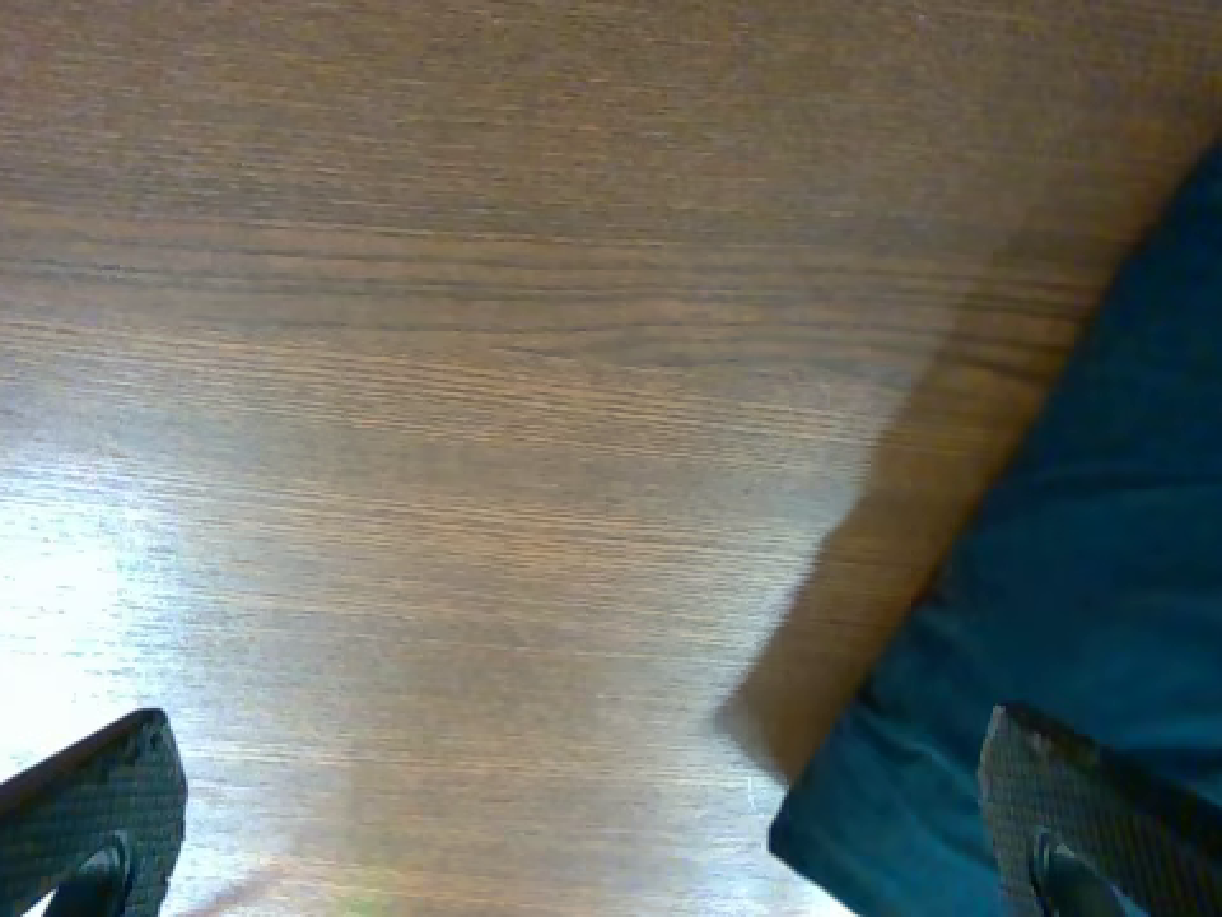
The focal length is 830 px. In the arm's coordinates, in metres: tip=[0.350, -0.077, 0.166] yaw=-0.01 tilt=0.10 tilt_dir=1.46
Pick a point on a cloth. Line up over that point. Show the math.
Cloth: at (1164, 597)
Going straight down, the gripper lands at: (578, 371)
Offset right in the image ≈ 0.160 m
Offset up in the image ≈ -0.045 m
Image right, in the arm's axes = (cos(yaw), sin(yaw)) = (cos(-0.01), sin(-0.01)) = (1.000, -0.010)
Image up, in the arm's axes = (-sin(yaw), cos(yaw)) = (0.010, 1.000)
Move = offset right × image right + offset up × image up = 0.160 × (1.000, -0.010) + (-0.045) × (0.010, 1.000) = (0.160, -0.047) m
New position = tip + move = (0.350, -0.077) + (0.160, -0.047) = (0.510, -0.124) m
Length of the move = √(0.160² + (-0.047)²) = 0.167 m
Lined up before moving (within 0.02 m)? 0.167 ≥ 0.02, so no
